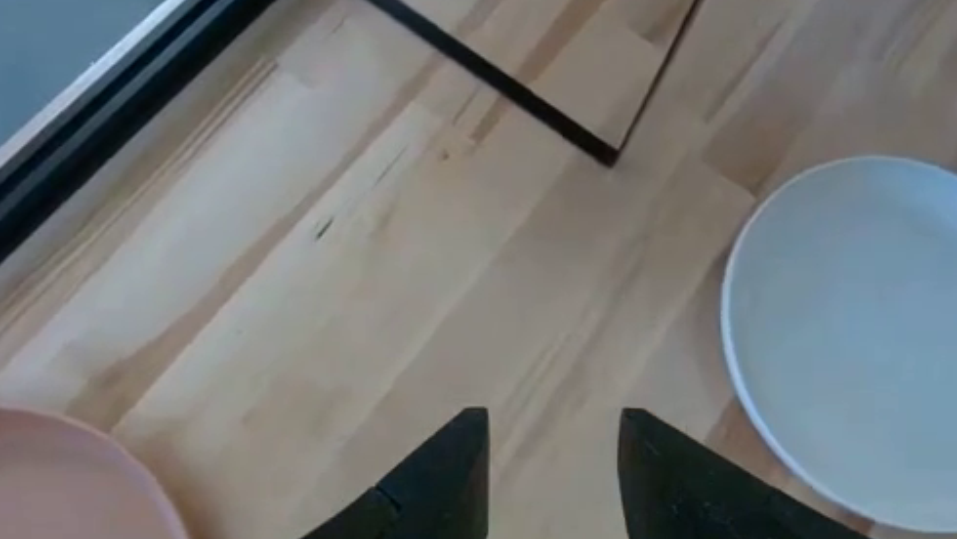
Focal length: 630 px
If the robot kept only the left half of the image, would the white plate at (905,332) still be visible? No
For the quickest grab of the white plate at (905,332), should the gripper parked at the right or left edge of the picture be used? Right
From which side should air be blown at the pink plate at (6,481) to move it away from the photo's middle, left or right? Right
